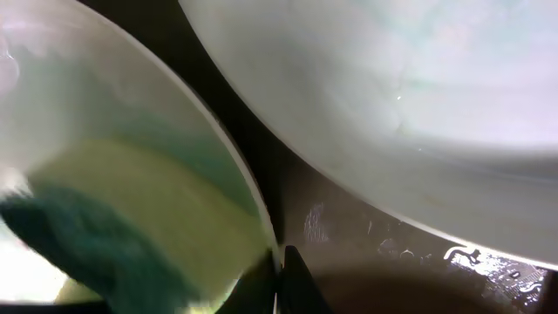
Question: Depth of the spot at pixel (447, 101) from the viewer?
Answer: ~7.5 centimeters

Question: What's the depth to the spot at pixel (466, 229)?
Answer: ~7.1 centimeters

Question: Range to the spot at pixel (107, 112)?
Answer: ~11.3 centimeters

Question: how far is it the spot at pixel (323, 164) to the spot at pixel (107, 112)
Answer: ~9.0 centimeters

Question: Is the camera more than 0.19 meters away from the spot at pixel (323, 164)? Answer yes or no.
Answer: No

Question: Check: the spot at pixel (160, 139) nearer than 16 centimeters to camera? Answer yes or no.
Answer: Yes

